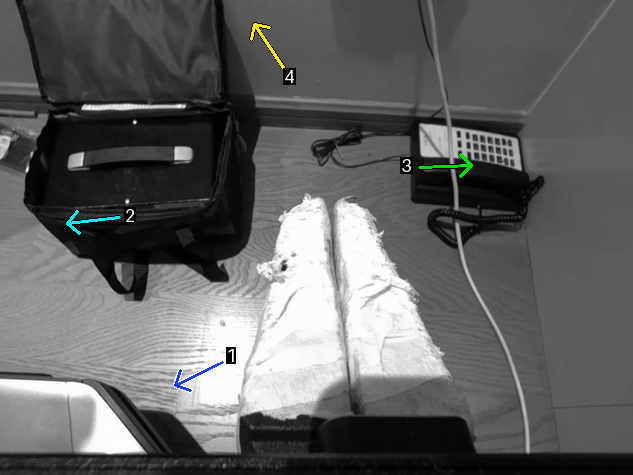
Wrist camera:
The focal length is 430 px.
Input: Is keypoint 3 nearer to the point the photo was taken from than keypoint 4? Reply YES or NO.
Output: NO
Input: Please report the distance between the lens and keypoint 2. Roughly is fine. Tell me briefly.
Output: Maybe 63 cm.
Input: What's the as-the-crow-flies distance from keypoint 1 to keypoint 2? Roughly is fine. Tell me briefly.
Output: I get 31 cm.
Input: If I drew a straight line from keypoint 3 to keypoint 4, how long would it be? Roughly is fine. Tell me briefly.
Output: 45 cm
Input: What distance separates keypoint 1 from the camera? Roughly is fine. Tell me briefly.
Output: 69 cm from the camera.
